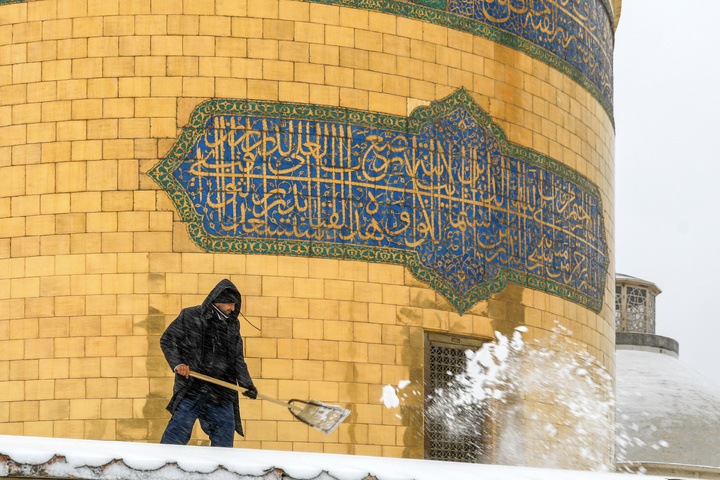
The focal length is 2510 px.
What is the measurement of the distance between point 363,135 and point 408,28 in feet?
3.19

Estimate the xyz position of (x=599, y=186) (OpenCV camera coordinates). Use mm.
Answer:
(1830, -409, 19141)

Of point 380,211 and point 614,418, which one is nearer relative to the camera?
point 380,211

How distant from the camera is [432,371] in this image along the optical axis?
15516 millimetres

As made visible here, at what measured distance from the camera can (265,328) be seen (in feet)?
48.0

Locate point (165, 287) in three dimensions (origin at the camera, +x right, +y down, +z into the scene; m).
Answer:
(-1.12, 0.27, 14.47)

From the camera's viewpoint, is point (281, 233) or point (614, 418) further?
point (614, 418)

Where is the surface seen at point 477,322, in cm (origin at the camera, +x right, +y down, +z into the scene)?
(75, 53, 1603)

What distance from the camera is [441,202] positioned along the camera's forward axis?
15.9m

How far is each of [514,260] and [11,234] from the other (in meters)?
3.60

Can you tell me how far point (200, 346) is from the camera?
1213 centimetres

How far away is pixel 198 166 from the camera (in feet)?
48.9

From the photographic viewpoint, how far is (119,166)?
14.8 meters

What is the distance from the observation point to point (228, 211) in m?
14.8

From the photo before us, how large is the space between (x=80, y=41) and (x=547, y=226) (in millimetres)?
3843

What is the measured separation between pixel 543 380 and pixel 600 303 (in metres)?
2.18

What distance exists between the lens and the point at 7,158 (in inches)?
594

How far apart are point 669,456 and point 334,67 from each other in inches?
692

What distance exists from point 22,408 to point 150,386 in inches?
30.2

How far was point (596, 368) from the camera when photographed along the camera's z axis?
18.7 meters

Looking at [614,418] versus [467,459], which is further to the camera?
[614,418]
